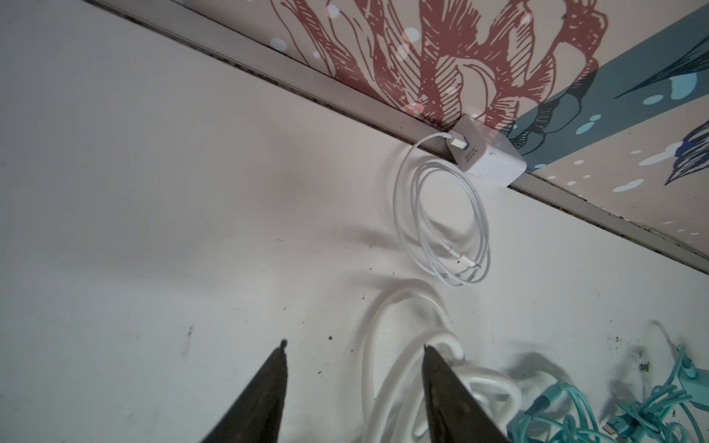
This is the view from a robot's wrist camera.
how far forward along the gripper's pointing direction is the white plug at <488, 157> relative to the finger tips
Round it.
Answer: 0.14 metres.
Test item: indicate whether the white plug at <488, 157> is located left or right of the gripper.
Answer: Right.
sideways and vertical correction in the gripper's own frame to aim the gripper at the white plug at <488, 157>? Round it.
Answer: 0.11 metres to the right / 0.04 metres up.
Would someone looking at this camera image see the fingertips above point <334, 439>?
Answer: Yes.
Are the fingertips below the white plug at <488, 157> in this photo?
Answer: Yes.
